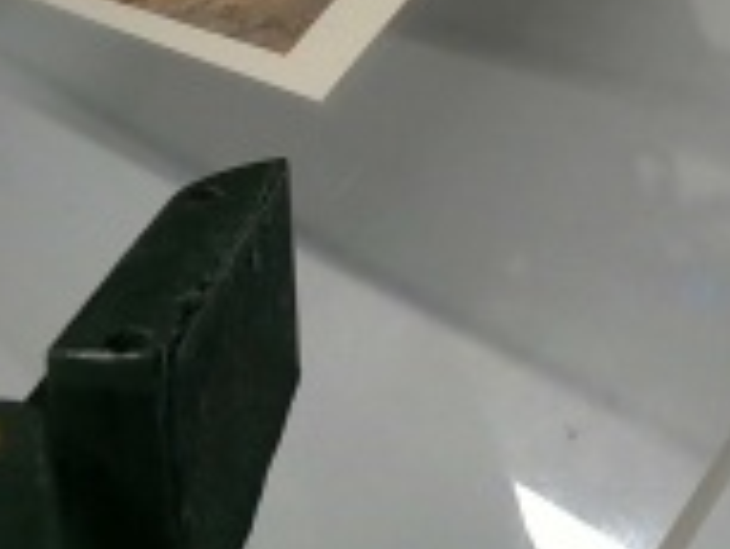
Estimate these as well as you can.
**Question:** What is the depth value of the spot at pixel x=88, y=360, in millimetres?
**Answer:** The camera is 72 mm from the spot at pixel x=88, y=360.

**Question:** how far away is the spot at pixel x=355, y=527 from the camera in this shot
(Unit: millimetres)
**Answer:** I'd estimate 171 mm.

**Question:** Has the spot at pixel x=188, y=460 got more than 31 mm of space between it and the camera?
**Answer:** yep

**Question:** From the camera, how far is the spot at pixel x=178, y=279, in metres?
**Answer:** Approximately 0.082 m.

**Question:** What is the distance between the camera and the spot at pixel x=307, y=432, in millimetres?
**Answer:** The depth is 186 mm.

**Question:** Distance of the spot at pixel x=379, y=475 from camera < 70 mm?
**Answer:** nope

